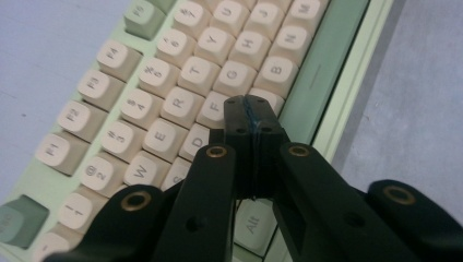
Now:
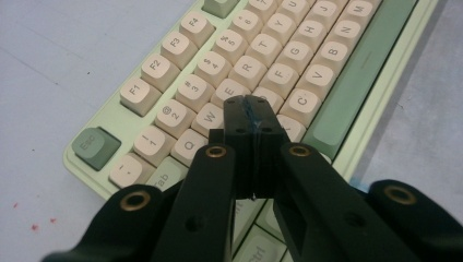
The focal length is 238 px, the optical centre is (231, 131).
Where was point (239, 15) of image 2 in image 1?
[165, 37]
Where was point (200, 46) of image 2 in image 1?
[126, 79]
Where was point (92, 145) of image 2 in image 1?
[10, 225]
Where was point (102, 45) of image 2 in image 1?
[35, 79]
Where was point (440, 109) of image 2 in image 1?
[411, 116]
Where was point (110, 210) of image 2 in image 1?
on the gripper
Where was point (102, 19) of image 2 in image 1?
[32, 46]
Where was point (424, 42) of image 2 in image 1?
[390, 32]
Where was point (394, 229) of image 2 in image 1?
on the gripper
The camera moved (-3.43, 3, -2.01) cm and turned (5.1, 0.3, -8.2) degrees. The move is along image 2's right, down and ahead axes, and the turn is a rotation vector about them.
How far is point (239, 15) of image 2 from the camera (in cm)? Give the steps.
Same point in image 1: (165, 37)
Lens distortion: small
Without the rotation = (165, 37) rotated by (-5.1, -0.3, 8.2) degrees = (178, 52)
Shift in x = 178 − 239 = -61 px
Pixels from centre = 178 − 231 = -53 px
Depth = (focal length × move right − pixels from centre × move ahead) ÷ shift = (238 × (-3.43) − (-53) × (-2.01)) ÷ (-61) = (-816.34 − 106.53) ÷ (-61) = -922.87 ÷ (-61) = 15.1 cm
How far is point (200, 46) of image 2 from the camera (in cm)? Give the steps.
Same point in image 1: (126, 79)
Lens distortion: small
Without the rotation = (126, 79) rotated by (-5.1, -0.3, 8.2) degrees = (133, 86)
Shift in x = 133 − 200 = -67 px
Pixels from centre = 133 − 231 = -98 px
Depth = (focal length × move right − pixels from centre × move ahead) ÷ shift = (238 × (-3.43) − (-98) × (-2.01)) ÷ (-67) = (-816.34 − 196.98) ÷ (-67) = -1013.32 ÷ (-67) = 15.1 cm
